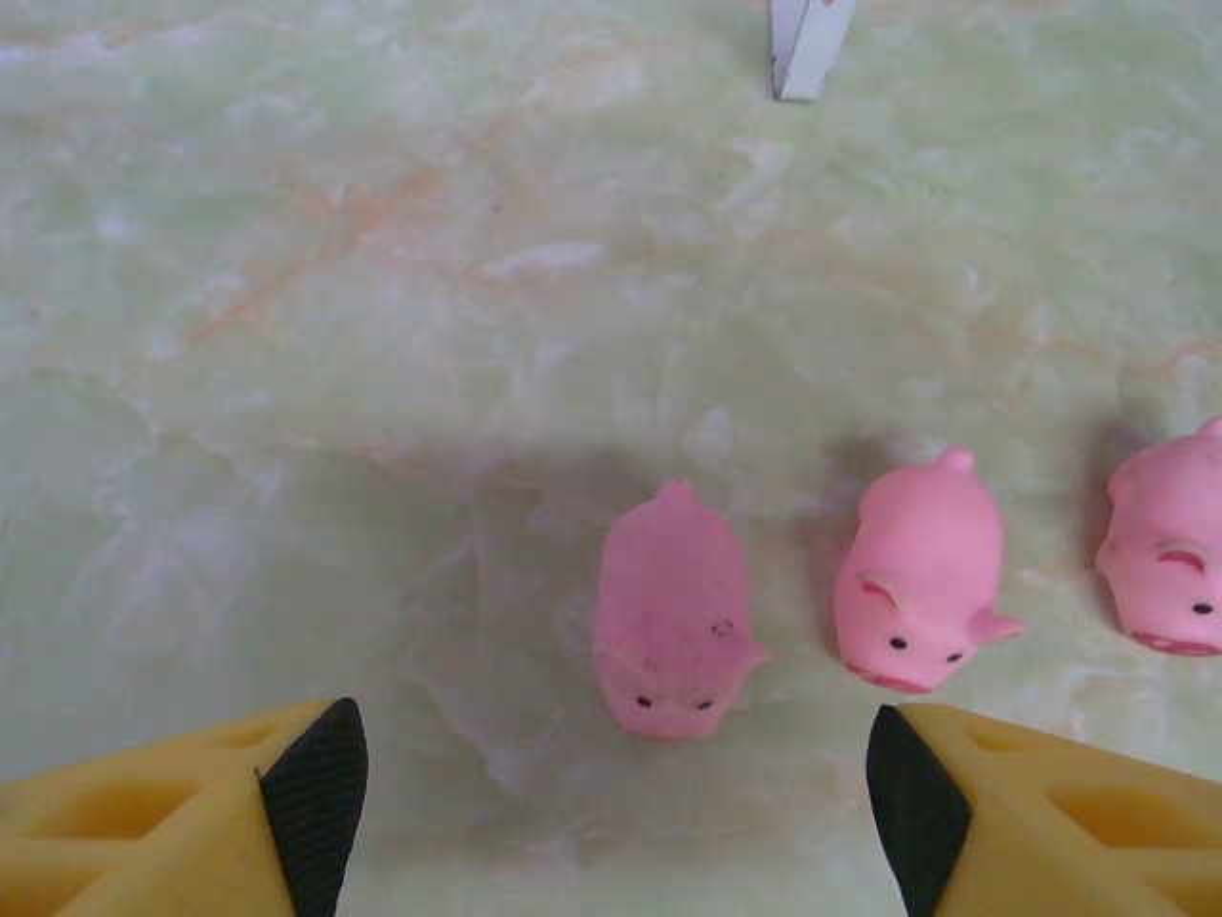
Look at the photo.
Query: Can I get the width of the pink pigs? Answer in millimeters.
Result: Around 31 mm.
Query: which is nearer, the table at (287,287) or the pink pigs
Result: The pink pigs.
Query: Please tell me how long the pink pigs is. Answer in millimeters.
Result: Around 46 mm.
